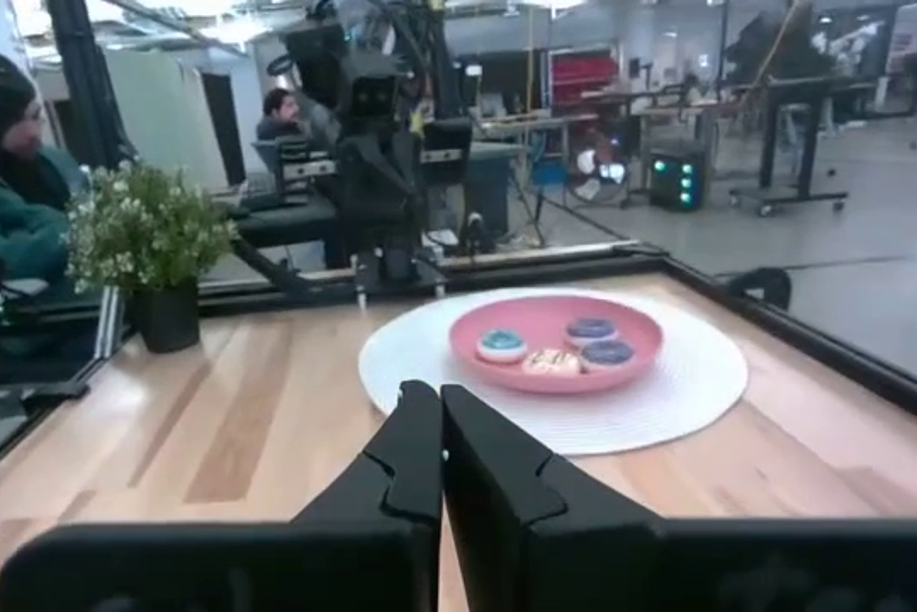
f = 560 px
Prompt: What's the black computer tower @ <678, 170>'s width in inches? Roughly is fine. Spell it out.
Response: fourteen inches

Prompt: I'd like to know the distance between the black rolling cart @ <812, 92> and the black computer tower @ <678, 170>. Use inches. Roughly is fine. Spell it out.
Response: thirty-five inches

